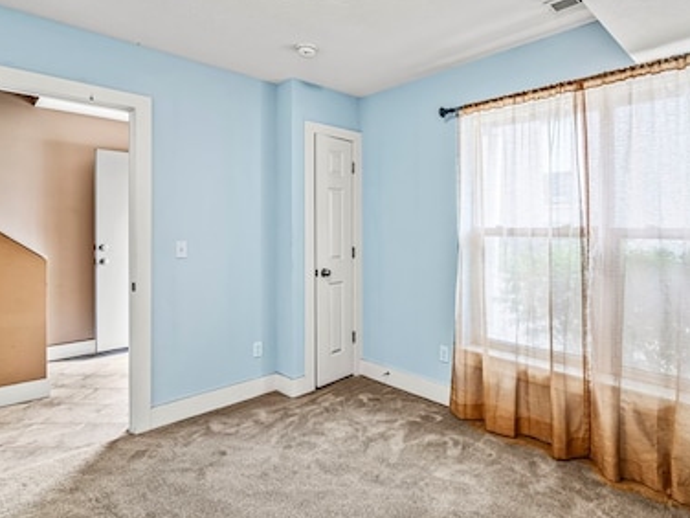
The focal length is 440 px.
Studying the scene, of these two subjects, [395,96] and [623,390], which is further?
[395,96]

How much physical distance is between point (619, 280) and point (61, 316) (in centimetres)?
528

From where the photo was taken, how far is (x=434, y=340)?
3.41 meters

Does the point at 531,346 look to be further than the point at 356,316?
No

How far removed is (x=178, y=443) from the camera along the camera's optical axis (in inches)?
115

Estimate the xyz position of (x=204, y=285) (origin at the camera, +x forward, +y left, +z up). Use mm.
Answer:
(3417, 1005, -190)

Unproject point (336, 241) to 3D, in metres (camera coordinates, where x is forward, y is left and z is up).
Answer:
(3.86, 0.04, 0.16)

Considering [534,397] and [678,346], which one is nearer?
[678,346]

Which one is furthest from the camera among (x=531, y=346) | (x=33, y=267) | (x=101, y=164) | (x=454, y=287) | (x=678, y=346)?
(x=101, y=164)

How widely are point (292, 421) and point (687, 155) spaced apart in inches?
112

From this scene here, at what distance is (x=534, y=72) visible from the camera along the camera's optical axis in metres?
2.68

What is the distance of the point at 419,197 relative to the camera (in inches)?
137

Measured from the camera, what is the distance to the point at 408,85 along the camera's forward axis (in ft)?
11.6

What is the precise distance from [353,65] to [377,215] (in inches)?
49.4

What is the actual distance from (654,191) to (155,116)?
121 inches

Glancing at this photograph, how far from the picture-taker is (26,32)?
8.70ft

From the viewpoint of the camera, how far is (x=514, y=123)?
8.79 ft

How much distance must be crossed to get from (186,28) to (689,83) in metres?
2.76

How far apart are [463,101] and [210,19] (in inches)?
68.1

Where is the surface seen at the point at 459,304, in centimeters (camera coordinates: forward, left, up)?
(303, -83, -31)

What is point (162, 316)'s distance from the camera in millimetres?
3212

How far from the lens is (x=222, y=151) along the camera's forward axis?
346cm

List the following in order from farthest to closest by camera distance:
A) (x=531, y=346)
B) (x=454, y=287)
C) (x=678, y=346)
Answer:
(x=454, y=287)
(x=531, y=346)
(x=678, y=346)
